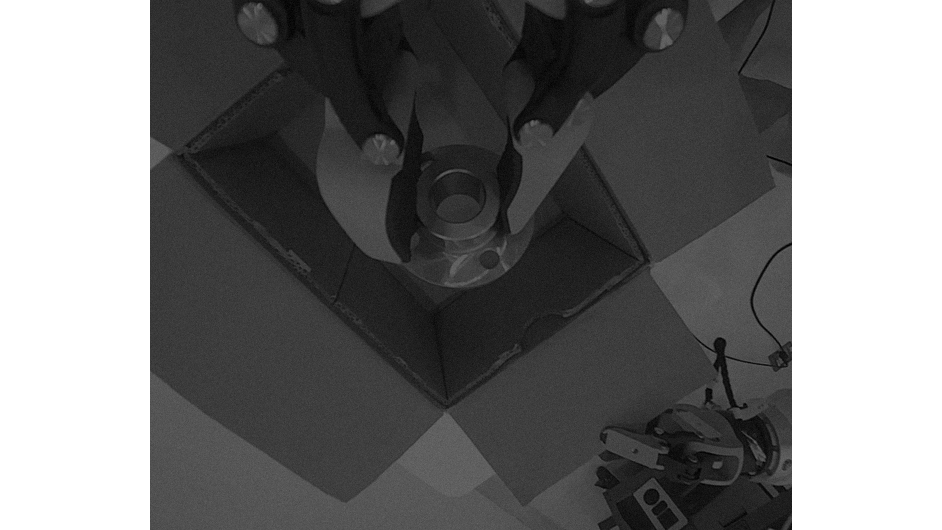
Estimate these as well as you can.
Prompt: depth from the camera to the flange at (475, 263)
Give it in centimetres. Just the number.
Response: 13.3

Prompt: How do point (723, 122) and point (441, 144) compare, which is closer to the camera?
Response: point (723, 122)

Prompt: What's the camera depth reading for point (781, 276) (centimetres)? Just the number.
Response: 139.8

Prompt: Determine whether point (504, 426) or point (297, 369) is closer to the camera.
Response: point (297, 369)

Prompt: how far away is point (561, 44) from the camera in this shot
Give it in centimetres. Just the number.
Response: 6.6

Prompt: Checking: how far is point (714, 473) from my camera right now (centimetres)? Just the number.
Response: 34.1

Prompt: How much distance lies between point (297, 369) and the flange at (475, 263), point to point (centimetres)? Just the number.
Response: 22.8

